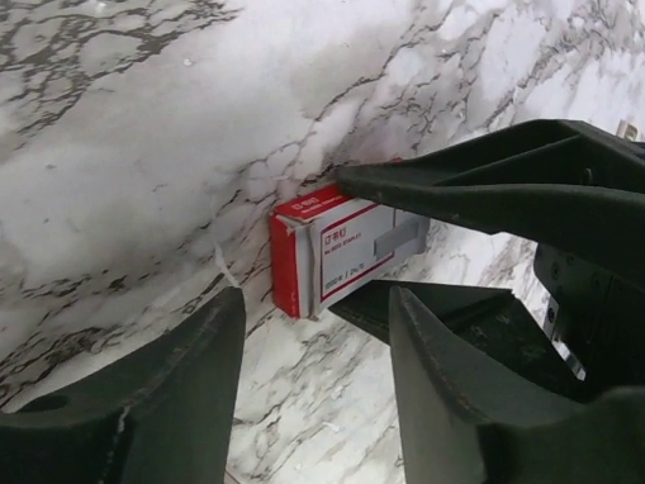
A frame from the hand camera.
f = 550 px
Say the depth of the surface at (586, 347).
approx. 17.5 centimetres
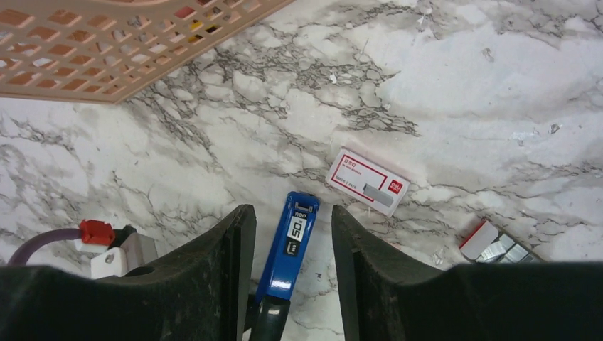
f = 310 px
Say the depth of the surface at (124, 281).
approx. 6.7 centimetres
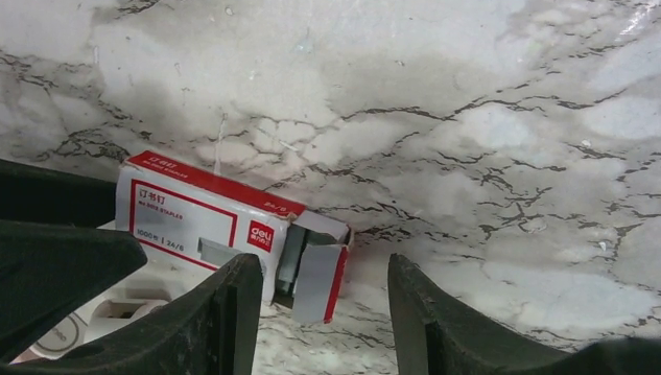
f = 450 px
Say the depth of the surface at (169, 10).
approx. 16.2 centimetres
